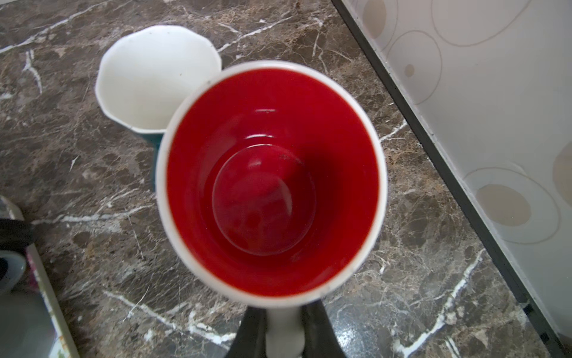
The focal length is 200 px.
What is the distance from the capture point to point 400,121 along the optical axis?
0.885 feet

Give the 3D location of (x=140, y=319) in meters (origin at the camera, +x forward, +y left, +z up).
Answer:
(0.195, 0.142, -0.130)

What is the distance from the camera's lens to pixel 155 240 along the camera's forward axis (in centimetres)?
21.4

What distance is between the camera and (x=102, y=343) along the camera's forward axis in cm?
18.8

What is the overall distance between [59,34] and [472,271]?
59.8 cm

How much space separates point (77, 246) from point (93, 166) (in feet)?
0.271

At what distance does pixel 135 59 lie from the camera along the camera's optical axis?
0.144 metres

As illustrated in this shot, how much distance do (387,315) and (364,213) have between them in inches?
7.64

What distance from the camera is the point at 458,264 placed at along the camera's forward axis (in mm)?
227

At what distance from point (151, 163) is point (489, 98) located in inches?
16.04

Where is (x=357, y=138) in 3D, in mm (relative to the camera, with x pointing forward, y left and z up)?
(87, -31, 15)

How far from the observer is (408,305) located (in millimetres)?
213

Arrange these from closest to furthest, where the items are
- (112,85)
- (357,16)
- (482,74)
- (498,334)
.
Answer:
(112,85), (498,334), (482,74), (357,16)

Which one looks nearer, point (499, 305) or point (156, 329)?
point (156, 329)

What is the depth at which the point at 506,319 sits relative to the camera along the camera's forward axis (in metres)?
0.216

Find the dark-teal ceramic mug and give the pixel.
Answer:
(155,89)

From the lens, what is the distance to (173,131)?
67 mm

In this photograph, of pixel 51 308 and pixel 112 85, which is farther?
pixel 51 308
